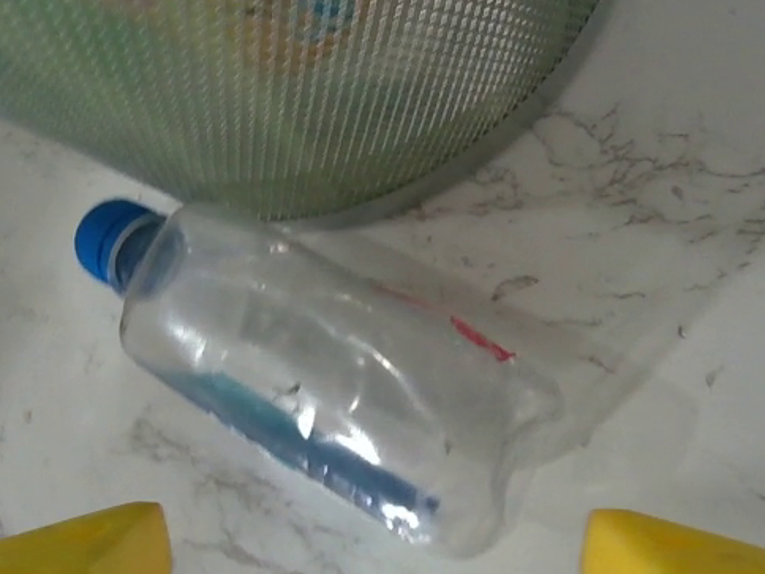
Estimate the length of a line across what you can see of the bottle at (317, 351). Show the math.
Actual size ≈ 5.3 cm
Endpoints: (259, 444), (363, 278)
Apparent size = √((363 - 259)² + (444 - 278)²) = 196 px
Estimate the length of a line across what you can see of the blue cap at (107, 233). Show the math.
Actual size ≈ 2.7 cm
Endpoints: (83, 267), (130, 202)
Apparent size = √((130 - 83)² + (267 - 202)²) = 80 px
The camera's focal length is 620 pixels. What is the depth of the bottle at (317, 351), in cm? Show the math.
Depth = focal length · actual size / apparent size = 620 · 5.3 / 196 = 16.8 cm
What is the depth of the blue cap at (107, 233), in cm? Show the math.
Depth = focal length · actual size / apparent size = 620 · 2.7 / 80 = 20.9 cm
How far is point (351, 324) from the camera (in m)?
0.163
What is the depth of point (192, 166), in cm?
16.7
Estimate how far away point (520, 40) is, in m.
0.160
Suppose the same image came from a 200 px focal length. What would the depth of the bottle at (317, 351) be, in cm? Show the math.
Depth = focal length · actual size / apparent size = 200 · 5.3 / 196 = 5.4 cm
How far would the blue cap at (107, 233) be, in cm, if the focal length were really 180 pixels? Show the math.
Depth = focal length · actual size / apparent size = 180 · 2.7 / 80 = 6.1 cm
